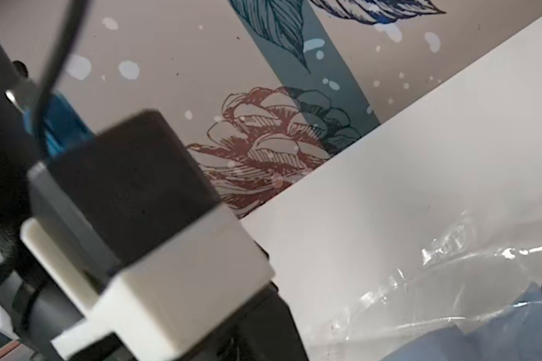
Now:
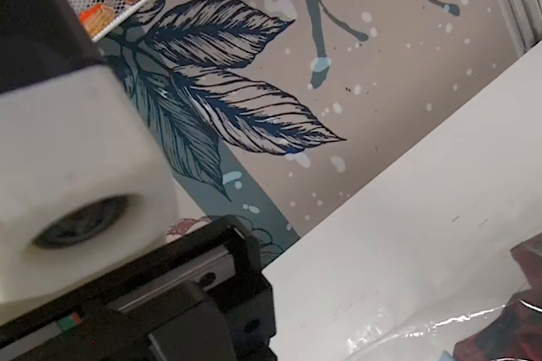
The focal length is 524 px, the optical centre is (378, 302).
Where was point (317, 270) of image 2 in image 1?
[395, 165]
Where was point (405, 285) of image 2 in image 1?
[495, 194]
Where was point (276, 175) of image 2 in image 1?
[361, 48]
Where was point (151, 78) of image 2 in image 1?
out of view
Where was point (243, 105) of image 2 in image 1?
out of view
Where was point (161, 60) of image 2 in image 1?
out of view
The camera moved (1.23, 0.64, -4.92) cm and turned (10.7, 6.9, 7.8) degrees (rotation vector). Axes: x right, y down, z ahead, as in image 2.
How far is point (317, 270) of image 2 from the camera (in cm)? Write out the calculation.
In image 1: (395, 165)
Lens distortion: small, but non-square pixels can throw off triangulation
Depth ~ 65.2 cm
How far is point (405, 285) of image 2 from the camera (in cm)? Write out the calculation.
In image 1: (495, 194)
Lens distortion: small, but non-square pixels can throw off triangulation
Depth ~ 54.1 cm
